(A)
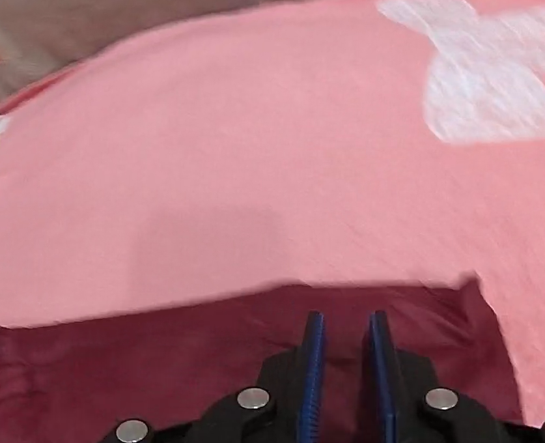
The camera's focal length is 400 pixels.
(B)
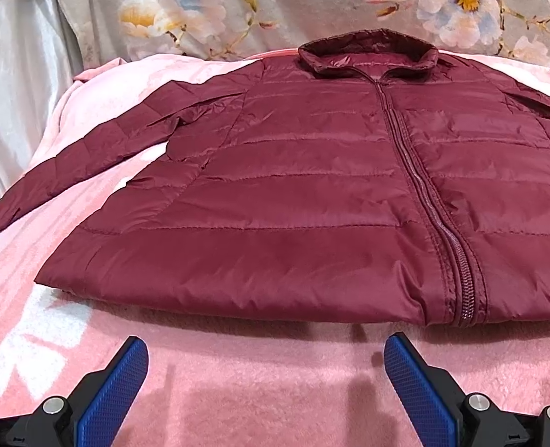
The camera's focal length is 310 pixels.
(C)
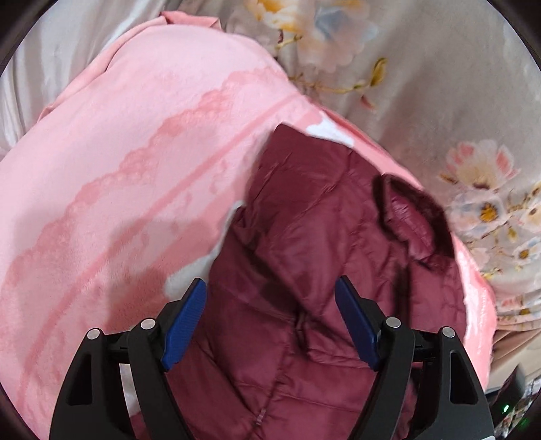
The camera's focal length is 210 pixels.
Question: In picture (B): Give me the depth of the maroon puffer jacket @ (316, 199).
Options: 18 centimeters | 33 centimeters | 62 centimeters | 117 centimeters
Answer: 18 centimeters

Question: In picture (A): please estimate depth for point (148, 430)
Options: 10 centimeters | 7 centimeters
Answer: 7 centimeters

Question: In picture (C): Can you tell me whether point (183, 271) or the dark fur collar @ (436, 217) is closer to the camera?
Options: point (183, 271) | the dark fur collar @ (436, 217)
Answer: point (183, 271)

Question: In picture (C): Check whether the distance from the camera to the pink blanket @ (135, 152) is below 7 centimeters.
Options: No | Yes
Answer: No

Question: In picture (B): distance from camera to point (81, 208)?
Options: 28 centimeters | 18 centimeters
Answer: 28 centimeters

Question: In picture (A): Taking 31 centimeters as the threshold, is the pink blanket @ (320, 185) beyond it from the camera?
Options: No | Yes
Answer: No

